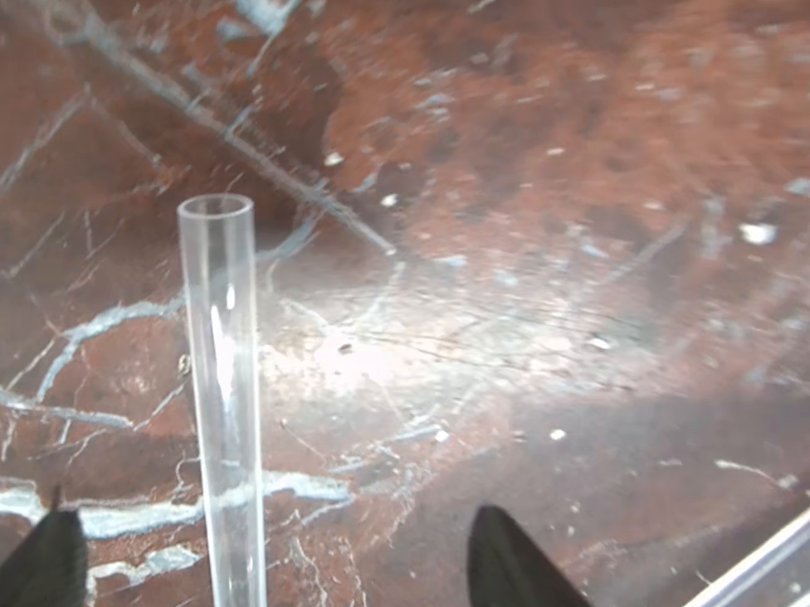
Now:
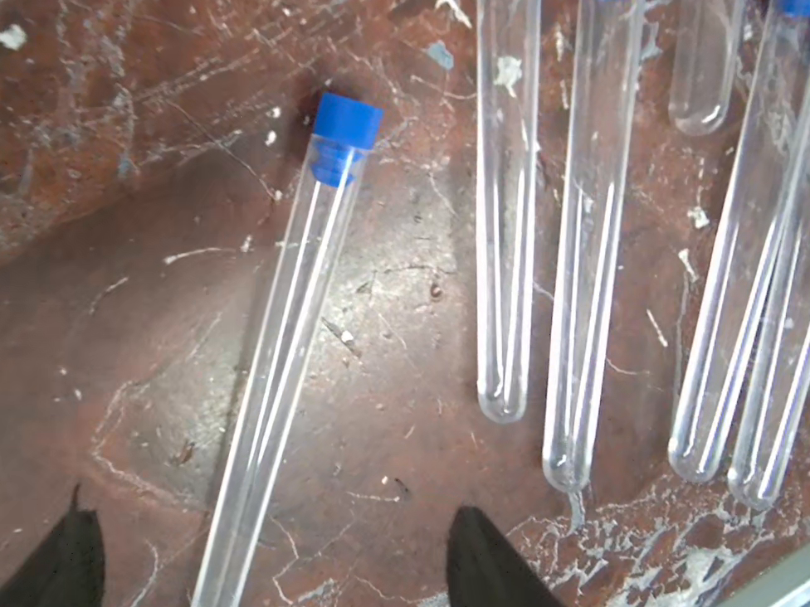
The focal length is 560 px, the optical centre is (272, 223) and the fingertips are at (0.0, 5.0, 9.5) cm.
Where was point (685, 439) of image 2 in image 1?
out of view
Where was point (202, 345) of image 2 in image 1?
[689, 541]
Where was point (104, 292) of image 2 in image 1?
[655, 464]
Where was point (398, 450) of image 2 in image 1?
out of view
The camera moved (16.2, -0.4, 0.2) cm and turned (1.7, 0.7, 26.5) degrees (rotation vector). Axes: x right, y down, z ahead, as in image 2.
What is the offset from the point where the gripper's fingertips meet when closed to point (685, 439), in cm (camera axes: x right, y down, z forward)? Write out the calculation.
In image 1: out of view, so can't triangulate
Depth ≈ 19.0 cm
Right of the camera ≈ 14.0 cm
Down from the camera ≈ 6.9 cm
Offset = (right, down, depth) - fingertips = (14.0, 6.9, 19.0) - (0.0, 5.0, 9.5) = (14.0, 1.9, 9.5) cm
Would the fingertips close on that exact spot? no
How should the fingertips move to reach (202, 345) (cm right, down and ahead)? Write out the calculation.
In image 1: (689, 541)
Lens distortion: small
Without the rotation = (689, 541) rotated by (-1.7, -0.7, -26.5) degrees = (785, 339)
Shift in x = 785 - 202 = 583 px
Pixels from centre = 785 - 272 = 513 px
Depth = (focal length · move right - pixels from centre · move ahead) / shift = (560 · 16.2 - 513 · 0.2) / 583 = (9072 - 102.6) / 583 = 8969.4 / 583 = 15.4 cm
Right of the camera ≈ -1.9 cm
Down from the camera ≈ 3.1 cm
Offset = (right, down, depth) - fingertips = (-1.9, 3.1, 15.4) - (0.0, 5.0, 9.5) = (-1.9, -1.9, 5.9) cm
Would the fingertips close on that exact spot? no
